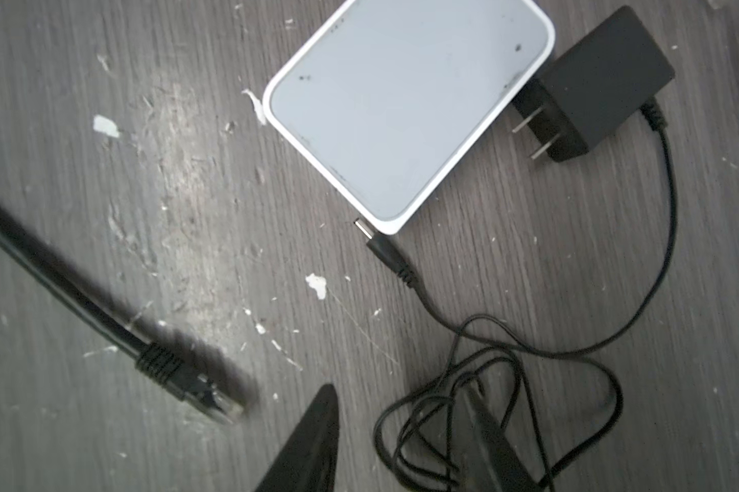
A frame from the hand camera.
[request] Once the photo is flipped left to right, which side of the frame holds the black adapter block at pixel (x=603, y=82), left or right?
Options: left | right
[reply] left
[request] To get farther from the black adapter block at pixel (x=603, y=82), which way should the gripper slide sideways in the camera's view, right or left?
Options: left | right
[reply] left
